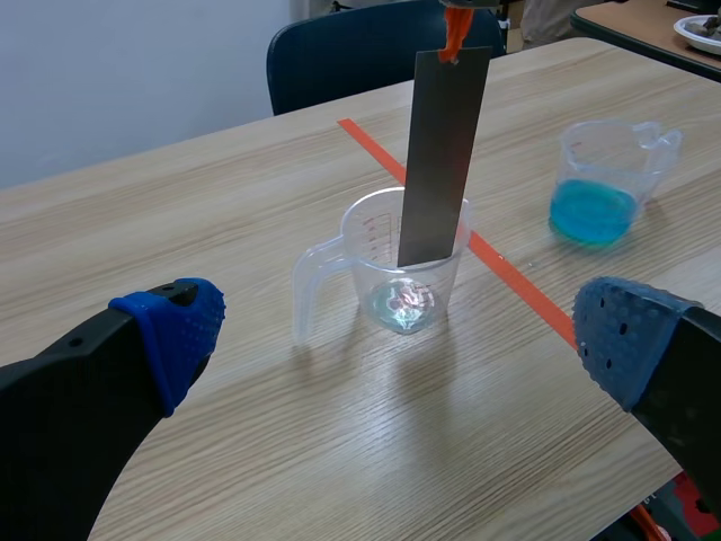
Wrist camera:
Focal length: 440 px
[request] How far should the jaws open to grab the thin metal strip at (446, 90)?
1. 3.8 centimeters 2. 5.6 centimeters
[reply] 1
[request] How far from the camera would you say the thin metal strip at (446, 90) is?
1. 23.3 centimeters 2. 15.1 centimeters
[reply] 1
